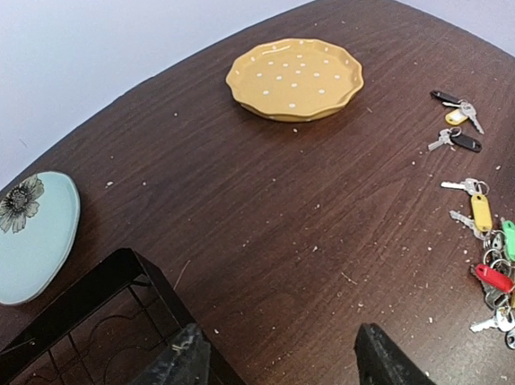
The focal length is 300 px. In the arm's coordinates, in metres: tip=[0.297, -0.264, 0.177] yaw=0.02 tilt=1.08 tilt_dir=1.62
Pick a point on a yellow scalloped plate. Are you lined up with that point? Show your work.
Yellow scalloped plate: pixel (290, 79)
Spot straight below the gripper: (295, 363)
Error right in the picture ≈ 0.002 m
Error up in the picture ≈ 0.364 m
Picture right, in the arm's axes = (cos(yaw), sin(yaw)) = (cos(0.02), sin(0.02)) = (1.000, 0.020)
Picture up, in the arm's axes = (-sin(yaw), cos(yaw)) = (-0.020, 1.000)
Move = error right * picture right + error up * picture up = 0.002 * (1.000, 0.020) + 0.364 * (-0.020, 1.000) = (-0.005, 0.364) m
Target = tip + move = (0.297, -0.264) + (-0.005, 0.364) = (0.292, 0.100) m
Distance to move = sqrt((-0.005)^2 + 0.364^2) = 0.364 m
Lined up (within 0.02 m)? 0.364 >= 0.02, so no
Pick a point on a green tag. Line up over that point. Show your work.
Green tag: pixel (510, 231)
Spot straight below the gripper: (295, 363)
Error right in the picture ≈ 0.242 m
Error up in the picture ≈ 0.103 m
Picture right, in the arm's axes = (cos(yaw), sin(yaw)) = (cos(0.02), sin(0.02)) = (1.000, 0.020)
Picture up, in the arm's axes = (-sin(yaw), cos(yaw)) = (-0.020, 1.000)
Move = error right * picture right + error up * picture up = 0.242 * (1.000, 0.020) + 0.103 * (-0.020, 1.000) = (0.240, 0.108) m
Target = tip + move = (0.297, -0.264) + (0.240, 0.108) = (0.537, -0.156) m
Distance to move = sqrt(0.240^2 + 0.108^2) = 0.263 m
Lined up before moving (within 0.02 m)? 0.263 >= 0.02, so no
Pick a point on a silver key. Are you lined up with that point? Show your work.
Silver key: pixel (443, 140)
Spot straight below the gripper: (295, 363)
Error right in the picture ≈ 0.199 m
Error up in the picture ≈ 0.243 m
Picture right, in the arm's axes = (cos(yaw), sin(yaw)) = (cos(0.02), sin(0.02)) = (1.000, 0.020)
Picture up, in the arm's axes = (-sin(yaw), cos(yaw)) = (-0.020, 1.000)
Move = error right * picture right + error up * picture up = 0.199 * (1.000, 0.020) + 0.243 * (-0.020, 1.000) = (0.194, 0.247) m
Target = tip + move = (0.297, -0.264) + (0.194, 0.247) = (0.491, -0.017) m
Distance to move = sqrt(0.194^2 + 0.247^2) = 0.314 m
Lined up (within 0.02 m)? 0.314 >= 0.02, so no
